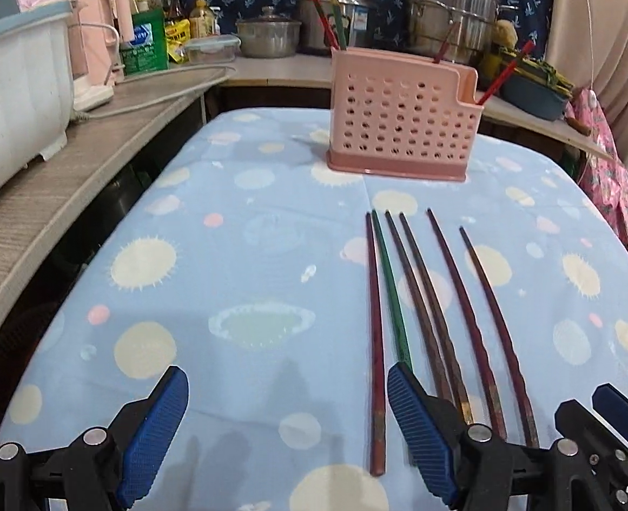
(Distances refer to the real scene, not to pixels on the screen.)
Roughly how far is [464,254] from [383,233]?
0.082 m

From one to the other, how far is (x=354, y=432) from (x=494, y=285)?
7.19 inches

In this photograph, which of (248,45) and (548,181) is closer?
(548,181)

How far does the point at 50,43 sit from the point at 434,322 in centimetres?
45.5

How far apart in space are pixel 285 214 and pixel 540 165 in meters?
0.503

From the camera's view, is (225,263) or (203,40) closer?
(225,263)

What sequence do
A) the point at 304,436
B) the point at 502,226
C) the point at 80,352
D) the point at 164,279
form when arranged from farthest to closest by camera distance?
1. the point at 502,226
2. the point at 164,279
3. the point at 80,352
4. the point at 304,436

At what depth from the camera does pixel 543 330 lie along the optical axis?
231 mm

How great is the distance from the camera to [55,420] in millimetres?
151

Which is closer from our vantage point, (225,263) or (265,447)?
(265,447)

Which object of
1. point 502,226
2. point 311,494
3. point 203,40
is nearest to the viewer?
point 311,494

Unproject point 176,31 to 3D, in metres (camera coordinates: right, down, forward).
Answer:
(-0.393, -0.685, 0.772)

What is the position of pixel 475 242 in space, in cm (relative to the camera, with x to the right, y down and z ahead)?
(16.3, -1.5, 30.8)

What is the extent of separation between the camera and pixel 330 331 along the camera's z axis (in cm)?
22.7

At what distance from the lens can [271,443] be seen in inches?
6.55

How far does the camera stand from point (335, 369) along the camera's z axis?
205mm

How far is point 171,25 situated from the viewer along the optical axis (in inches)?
29.71

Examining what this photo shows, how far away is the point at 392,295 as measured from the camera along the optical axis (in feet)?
0.822

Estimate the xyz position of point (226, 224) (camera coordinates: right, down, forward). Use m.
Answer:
(-0.082, -0.030, 0.307)

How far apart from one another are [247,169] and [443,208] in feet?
0.760

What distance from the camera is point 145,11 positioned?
52.1 cm

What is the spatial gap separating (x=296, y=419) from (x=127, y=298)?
0.536ft

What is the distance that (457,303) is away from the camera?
9.82 inches
